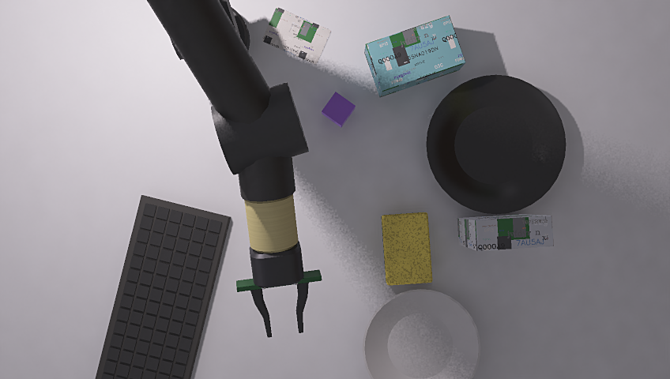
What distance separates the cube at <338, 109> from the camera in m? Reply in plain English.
1.22 m, roughly.
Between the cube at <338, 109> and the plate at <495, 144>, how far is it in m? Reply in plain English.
It comes to 0.23 m.
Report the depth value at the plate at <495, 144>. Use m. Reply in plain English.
Maybe 1.25 m.
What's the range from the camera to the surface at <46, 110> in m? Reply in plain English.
Somewhere near 1.26 m.
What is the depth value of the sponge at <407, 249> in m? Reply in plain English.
Estimated at 1.22 m.
